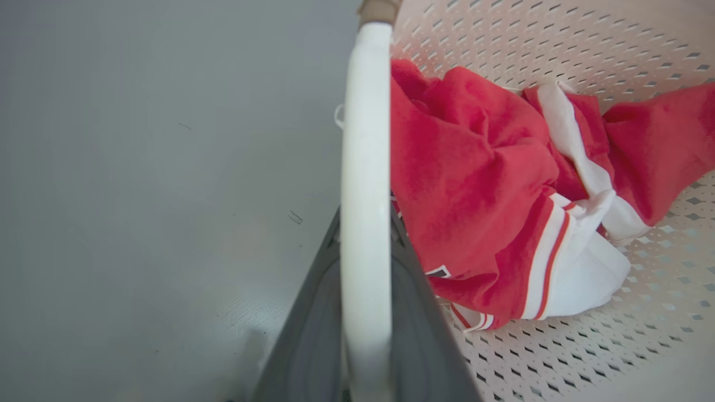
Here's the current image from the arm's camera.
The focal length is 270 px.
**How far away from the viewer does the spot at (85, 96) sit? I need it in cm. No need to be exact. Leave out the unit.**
33

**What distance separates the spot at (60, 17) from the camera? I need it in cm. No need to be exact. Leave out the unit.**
32

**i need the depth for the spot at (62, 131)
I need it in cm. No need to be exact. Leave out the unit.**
32

